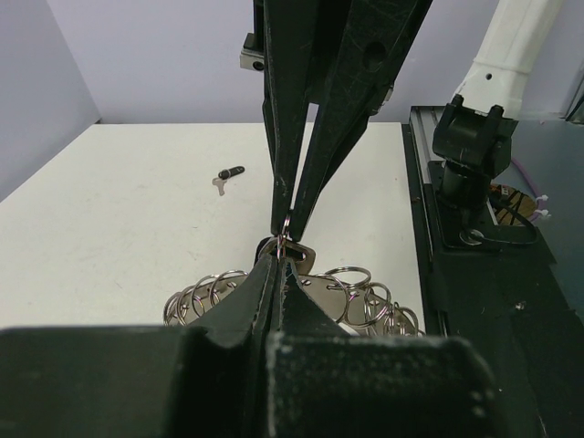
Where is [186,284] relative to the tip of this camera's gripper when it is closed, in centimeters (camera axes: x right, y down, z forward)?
(-12.6, 6.1, 30.6)

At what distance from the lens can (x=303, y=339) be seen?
33 millimetres

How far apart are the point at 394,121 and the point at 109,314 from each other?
0.649 metres

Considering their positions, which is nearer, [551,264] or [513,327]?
[513,327]

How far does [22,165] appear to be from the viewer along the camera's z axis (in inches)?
26.77

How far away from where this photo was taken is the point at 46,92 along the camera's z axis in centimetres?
72.4

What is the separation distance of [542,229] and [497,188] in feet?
0.320

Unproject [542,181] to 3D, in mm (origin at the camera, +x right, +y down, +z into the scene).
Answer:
(388, -65, 546)

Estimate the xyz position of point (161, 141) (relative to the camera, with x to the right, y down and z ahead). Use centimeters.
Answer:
(-26.7, -16.8, 73.9)

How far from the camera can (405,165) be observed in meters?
0.607

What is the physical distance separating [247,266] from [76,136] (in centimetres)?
60.5

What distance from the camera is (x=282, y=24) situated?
12.3cm

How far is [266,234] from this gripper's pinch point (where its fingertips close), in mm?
359

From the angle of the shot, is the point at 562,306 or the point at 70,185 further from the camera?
the point at 70,185

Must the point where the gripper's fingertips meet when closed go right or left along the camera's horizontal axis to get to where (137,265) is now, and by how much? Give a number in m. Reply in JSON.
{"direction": "left", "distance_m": 0.203}

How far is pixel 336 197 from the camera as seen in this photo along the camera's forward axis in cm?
55.7

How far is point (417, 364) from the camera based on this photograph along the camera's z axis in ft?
0.104

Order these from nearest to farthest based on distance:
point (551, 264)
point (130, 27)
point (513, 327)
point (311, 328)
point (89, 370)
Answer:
1. point (89, 370)
2. point (311, 328)
3. point (513, 327)
4. point (551, 264)
5. point (130, 27)

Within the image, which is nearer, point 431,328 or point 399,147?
point 431,328

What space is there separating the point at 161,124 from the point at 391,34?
0.769 meters

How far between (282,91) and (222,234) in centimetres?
40.1

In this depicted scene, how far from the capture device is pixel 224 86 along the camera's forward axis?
77.7 cm

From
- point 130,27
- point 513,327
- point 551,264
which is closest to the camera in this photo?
point 513,327

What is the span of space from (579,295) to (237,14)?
2.285ft

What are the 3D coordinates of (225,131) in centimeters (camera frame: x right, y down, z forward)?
(-13.3, -18.9, 74.5)

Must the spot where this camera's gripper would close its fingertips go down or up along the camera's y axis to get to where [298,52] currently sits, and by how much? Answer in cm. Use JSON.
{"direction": "up", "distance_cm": 7.8}

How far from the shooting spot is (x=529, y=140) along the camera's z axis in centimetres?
63.4
